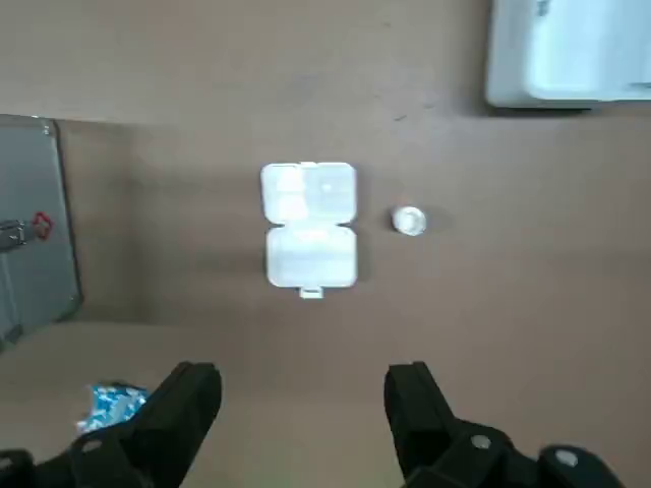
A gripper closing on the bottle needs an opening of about 4 cm.
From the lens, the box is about 49 cm away.
